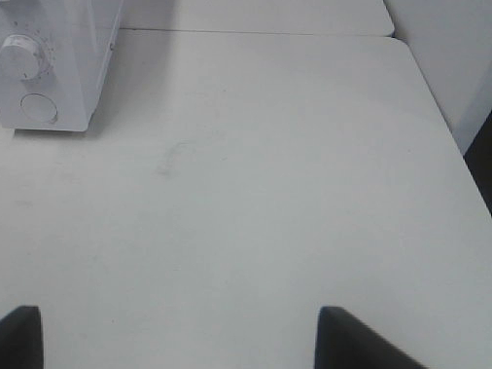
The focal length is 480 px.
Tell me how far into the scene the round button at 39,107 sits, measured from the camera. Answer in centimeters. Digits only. 49.9
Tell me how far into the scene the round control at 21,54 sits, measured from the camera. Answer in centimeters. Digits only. 43.6
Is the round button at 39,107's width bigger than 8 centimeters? no
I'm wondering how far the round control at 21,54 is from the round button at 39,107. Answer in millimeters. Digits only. 72
